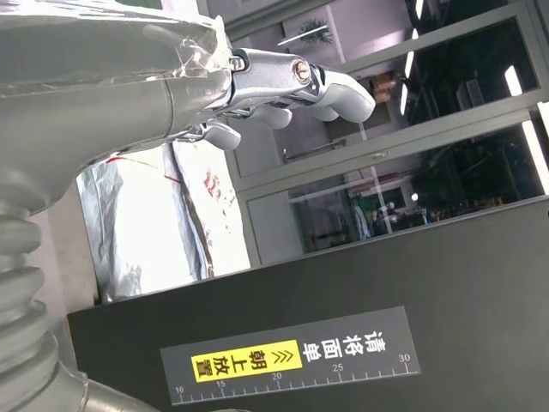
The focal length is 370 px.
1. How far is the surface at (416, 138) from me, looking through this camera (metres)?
2.261 metres
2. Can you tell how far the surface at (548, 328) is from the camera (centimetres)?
23.1 centimetres
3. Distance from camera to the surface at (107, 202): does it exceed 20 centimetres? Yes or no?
Yes
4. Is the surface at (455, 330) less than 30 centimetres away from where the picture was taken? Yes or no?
Yes
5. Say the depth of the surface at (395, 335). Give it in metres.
0.260 metres
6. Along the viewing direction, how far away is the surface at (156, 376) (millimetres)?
320 millimetres
